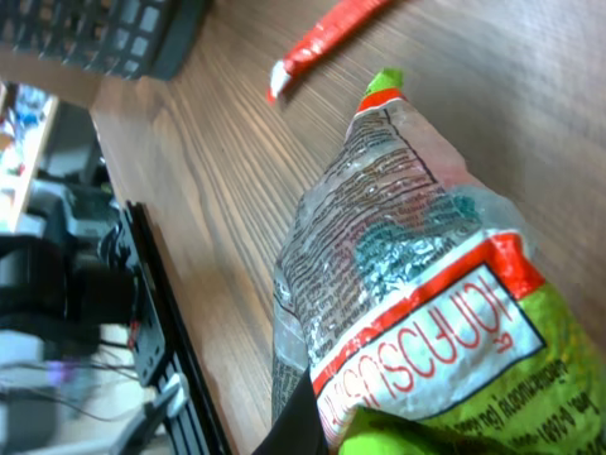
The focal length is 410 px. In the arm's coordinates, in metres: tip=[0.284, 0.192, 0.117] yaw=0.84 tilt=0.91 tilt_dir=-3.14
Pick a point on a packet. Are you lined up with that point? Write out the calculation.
Packet: at (428, 326)
Going straight down, the gripper lands at: (524, 343)
Offset right in the image ≈ 0.030 m, ignoring height (the point only appears left of the landing spot because of the viewpoint)
Offset up in the image ≈ 0.013 m
Image right, in the arm's axes = (cos(yaw), sin(yaw)) = (cos(0.84), sin(0.84)) = (0.667, 0.745)
Image up, in the arm's axes = (-sin(yaw), cos(yaw)) = (-0.745, 0.667)
Move = offset right * image right + offset up * image up = 0.030 * (0.667, 0.745) + 0.013 * (-0.745, 0.667) = (0.010, 0.031) m
Goal = tip + move = (0.284, 0.192) + (0.010, 0.031) = (0.294, 0.223) m
Length of the move = sqrt(0.010^2 + 0.031^2) = 0.033 m
Lined up (within 0.02 m)? 0.033 >= 0.02, so no
